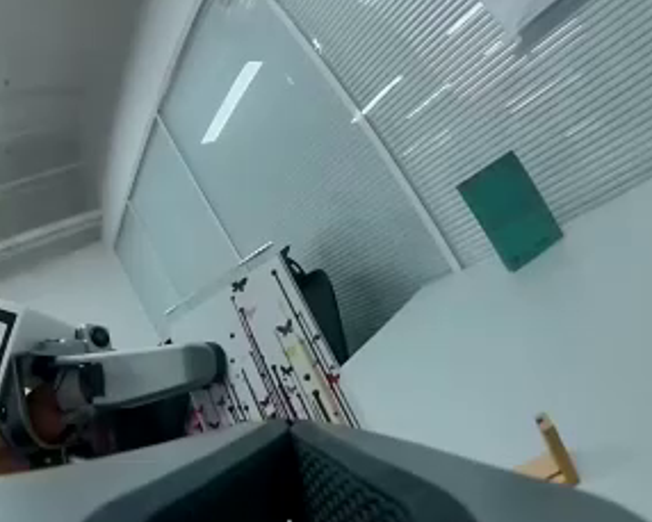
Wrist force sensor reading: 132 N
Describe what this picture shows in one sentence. A tilted view of a room shows a pale surface with a flat green rectangular object and a small wooden object, with glass panels, a butterfly-patterned surface and some robot-like equipment beyond.
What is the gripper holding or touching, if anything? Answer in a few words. Nothing that can be seen.
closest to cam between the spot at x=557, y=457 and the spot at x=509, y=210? The spot at x=557, y=457
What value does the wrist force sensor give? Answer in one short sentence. The wrist force sensor reads 132 N.
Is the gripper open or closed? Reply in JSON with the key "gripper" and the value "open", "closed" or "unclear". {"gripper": "unclear"}
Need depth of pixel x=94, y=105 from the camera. About 255.0 centimeters
